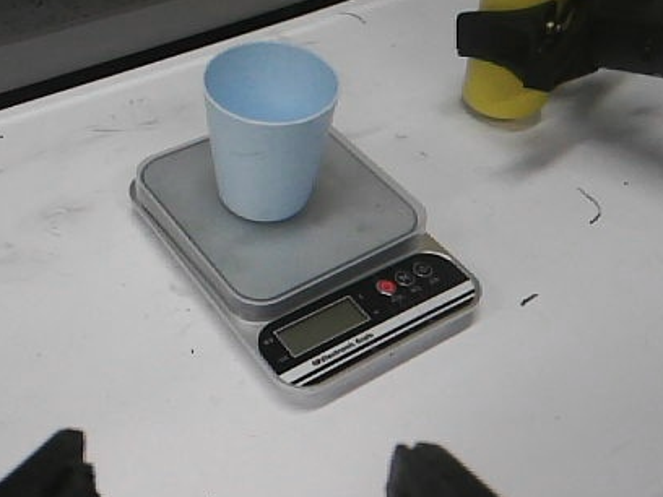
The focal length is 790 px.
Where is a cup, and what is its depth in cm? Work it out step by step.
Pixel: (272, 93)
Edge pixels: (271, 43), (271, 220)
Size in the image = 220 − 43 = 177 px
True size ≈ 10.0 cm
Distance = focal length × true size / size in the image = 790 × 10.0 / 177 = 44.6 cm
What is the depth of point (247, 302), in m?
0.438
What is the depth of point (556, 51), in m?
0.514
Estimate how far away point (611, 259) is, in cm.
52.4
